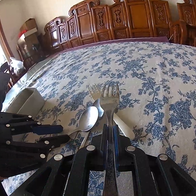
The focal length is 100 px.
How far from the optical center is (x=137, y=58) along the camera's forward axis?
0.325 m

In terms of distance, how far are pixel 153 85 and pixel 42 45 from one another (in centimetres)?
220.6

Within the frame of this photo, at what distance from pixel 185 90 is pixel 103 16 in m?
1.288

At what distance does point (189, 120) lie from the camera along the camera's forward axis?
12.3cm

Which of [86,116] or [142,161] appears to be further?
[86,116]

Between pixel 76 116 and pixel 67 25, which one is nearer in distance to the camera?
pixel 76 116

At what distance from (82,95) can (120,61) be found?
18.3cm

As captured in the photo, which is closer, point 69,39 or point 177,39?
point 177,39

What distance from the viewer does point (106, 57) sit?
15.83 inches

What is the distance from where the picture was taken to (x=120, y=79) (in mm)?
261

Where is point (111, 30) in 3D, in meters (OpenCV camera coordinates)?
(0.132, -0.805, 1.055)

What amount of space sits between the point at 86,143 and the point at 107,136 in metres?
0.081

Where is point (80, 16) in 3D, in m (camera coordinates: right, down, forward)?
(-0.286, -1.132, 1.117)

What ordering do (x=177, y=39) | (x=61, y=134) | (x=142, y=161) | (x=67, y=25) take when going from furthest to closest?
(x=67, y=25)
(x=177, y=39)
(x=61, y=134)
(x=142, y=161)

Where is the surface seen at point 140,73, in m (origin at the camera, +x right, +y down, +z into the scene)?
(0.111, -0.066, 0.256)

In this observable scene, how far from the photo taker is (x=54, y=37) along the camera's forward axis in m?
1.518

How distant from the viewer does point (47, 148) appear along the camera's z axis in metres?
0.127

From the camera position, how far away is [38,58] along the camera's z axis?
64.62 inches

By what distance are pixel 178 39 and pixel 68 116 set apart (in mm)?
801

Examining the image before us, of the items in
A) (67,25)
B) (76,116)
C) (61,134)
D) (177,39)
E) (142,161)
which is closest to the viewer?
(142,161)

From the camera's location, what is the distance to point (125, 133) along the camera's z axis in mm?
147

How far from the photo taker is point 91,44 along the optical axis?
1186 mm

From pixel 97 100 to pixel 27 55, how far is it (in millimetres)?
2096
